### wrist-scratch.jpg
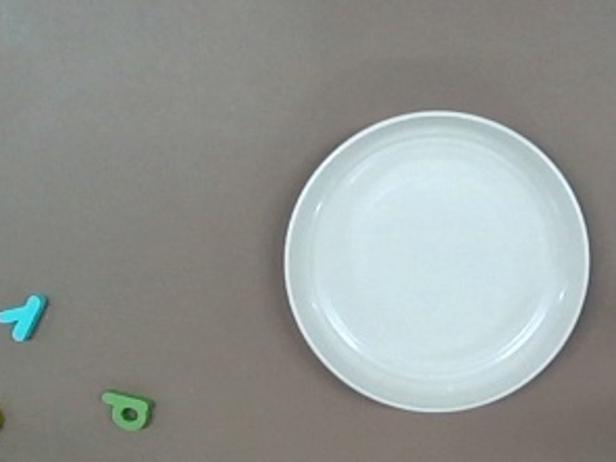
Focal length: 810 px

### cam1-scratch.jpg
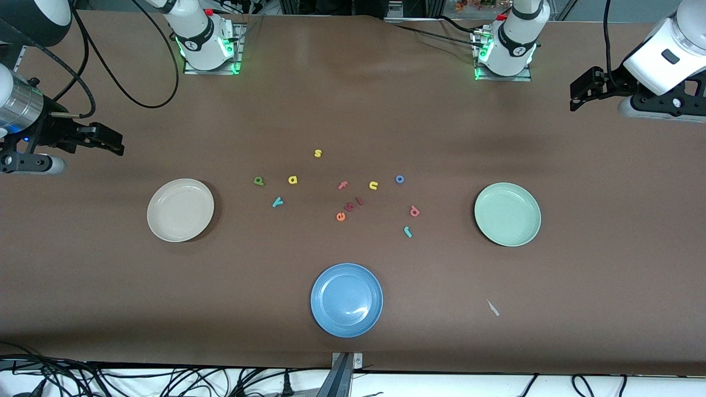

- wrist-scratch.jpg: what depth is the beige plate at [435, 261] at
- 53.7 centimeters
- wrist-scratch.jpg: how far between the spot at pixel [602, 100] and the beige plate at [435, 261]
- 15.1 centimeters
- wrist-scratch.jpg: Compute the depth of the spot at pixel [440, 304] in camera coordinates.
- 54.0 centimeters
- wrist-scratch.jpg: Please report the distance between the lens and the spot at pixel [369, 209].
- 53.8 centimeters
